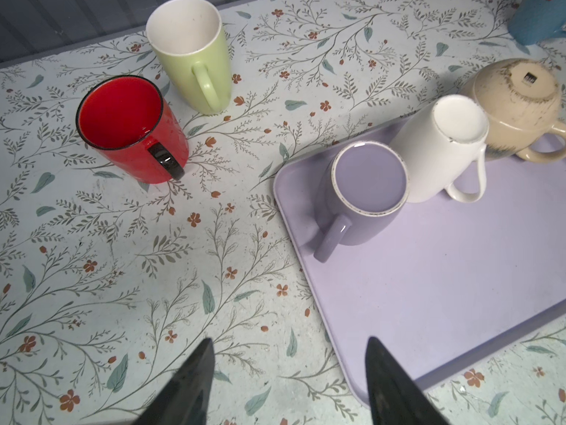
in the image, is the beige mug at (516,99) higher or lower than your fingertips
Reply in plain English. The beige mug at (516,99) is higher in the image.
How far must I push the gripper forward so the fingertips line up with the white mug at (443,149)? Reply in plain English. I'd say 168 millimetres.
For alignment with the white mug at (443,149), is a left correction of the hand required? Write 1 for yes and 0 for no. 0
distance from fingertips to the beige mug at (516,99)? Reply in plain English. It measures 328 millimetres.
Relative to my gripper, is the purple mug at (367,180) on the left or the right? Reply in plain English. That's right.
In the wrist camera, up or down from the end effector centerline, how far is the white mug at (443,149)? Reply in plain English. Looks like 31 millimetres up.
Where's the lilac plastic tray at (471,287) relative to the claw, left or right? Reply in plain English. I'm going with right.
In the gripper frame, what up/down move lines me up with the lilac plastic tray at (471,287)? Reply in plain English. It's 113 millimetres down.
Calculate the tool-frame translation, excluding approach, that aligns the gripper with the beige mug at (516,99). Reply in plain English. Shift 240 millimetres right and 68 millimetres up.
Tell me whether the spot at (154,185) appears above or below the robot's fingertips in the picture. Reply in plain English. In the picture, the spot at (154,185) is above the robot's fingertips.
